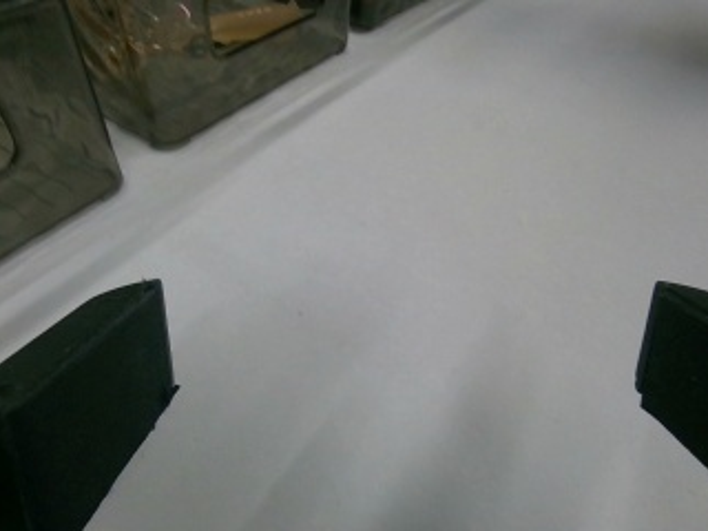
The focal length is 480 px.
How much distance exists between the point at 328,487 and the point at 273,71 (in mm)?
205

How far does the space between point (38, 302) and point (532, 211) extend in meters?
0.197

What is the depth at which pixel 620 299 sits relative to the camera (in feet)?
0.605

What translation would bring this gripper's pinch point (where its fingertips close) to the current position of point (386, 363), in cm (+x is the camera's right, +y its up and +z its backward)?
(-0.1, -2.5, -4.4)

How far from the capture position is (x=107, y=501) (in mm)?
124

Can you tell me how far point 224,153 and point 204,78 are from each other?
0.034m

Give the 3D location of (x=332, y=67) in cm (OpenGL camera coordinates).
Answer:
(-1.2, 11.8, -28.7)

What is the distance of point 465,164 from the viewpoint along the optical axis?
0.234 m

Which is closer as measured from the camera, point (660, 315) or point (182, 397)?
point (660, 315)

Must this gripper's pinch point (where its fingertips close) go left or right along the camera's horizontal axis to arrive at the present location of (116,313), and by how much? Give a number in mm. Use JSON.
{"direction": "left", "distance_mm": 48}

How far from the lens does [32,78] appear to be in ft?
0.490

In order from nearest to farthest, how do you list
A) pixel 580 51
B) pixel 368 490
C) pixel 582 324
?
pixel 368 490, pixel 582 324, pixel 580 51

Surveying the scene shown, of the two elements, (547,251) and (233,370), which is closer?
(233,370)

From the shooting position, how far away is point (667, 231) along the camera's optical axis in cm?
21.4

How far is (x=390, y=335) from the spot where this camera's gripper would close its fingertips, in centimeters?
5.4

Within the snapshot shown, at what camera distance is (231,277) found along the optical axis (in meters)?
0.175

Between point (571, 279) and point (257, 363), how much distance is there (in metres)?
0.125

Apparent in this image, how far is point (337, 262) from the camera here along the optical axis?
0.607ft

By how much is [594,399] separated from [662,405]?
3.40 inches

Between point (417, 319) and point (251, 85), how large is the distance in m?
0.151

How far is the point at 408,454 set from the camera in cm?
13.8

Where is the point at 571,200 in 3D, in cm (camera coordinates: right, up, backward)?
(10.2, 3.1, -22.3)

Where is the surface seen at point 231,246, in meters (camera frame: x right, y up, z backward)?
(-0.047, 0.007, -0.185)

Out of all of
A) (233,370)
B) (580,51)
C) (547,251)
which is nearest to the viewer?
(233,370)

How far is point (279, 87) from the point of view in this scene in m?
0.265

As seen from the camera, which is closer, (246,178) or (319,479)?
(319,479)

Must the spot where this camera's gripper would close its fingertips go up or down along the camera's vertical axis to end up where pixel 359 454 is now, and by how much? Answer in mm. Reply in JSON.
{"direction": "down", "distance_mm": 47}
